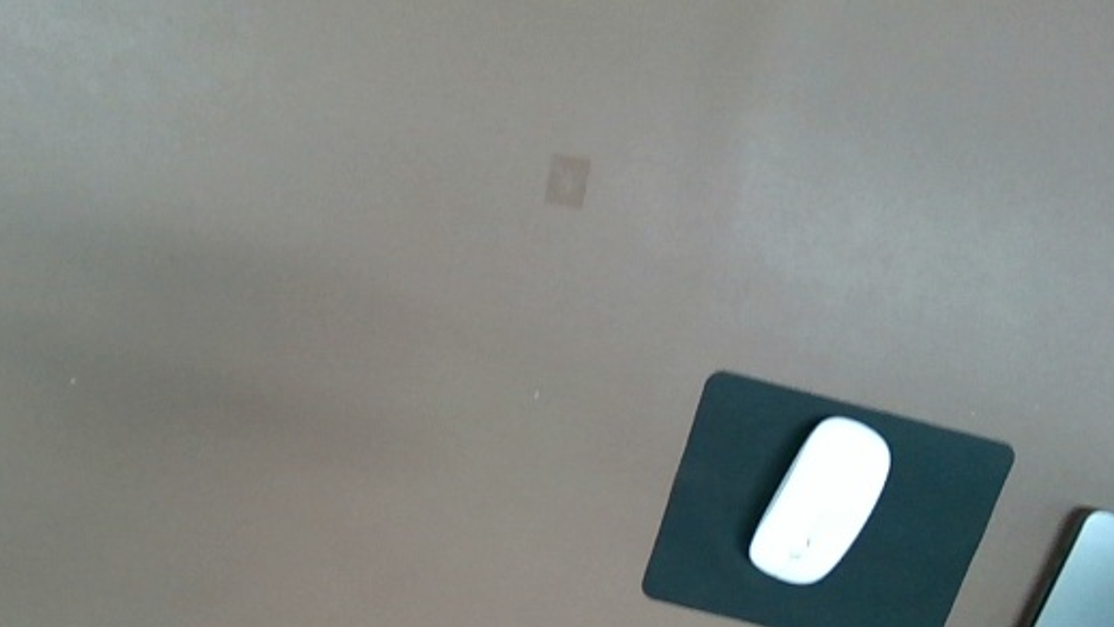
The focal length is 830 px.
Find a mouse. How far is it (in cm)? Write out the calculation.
Pixel: (821, 501)
Edges: (782, 577), (866, 425)
Size in the image = sqrt((866 - 782)**2 + (577 - 425)**2) = 174 px
True size ~ 11.1 cm
Depth = focal length * true size / size in the image = 830 * 11.1 / 174 = 52.9 cm
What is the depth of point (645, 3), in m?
0.479
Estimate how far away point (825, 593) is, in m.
0.563
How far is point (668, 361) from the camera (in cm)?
53.0
